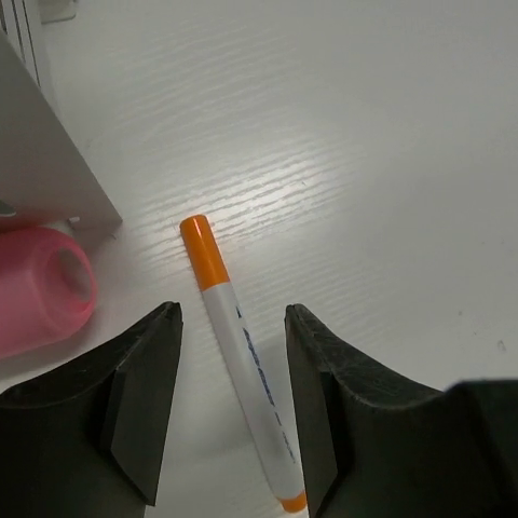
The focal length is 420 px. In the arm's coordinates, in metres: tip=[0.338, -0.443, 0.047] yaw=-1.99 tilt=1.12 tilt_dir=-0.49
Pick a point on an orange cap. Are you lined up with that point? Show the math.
Orange cap: at (200, 243)
Going straight down, the gripper lands at: (226, 318)
Gap right in the picture ≈ -0.012 m
Gap up in the picture ≈ 0.031 m
Picture right, in the arm's axes = (cos(yaw), sin(yaw)) = (cos(-1.99), sin(-1.99)) = (-0.407, -0.913)
Picture up, in the arm's axes = (-sin(yaw), cos(yaw)) = (0.913, -0.407)
Move = gap right · picture right + gap up · picture up = -0.012 · (-0.407, -0.913) + 0.031 · (0.913, -0.407) = (0.033, -0.002) m
Goal = tip + move = (0.338, -0.443) + (0.033, -0.002) = (0.371, -0.445) m
Distance to move = √(0.033² + (-0.002)²) = 0.033 m
Lined up (within 0.02 m)? 0.033 ≥ 0.02, so no
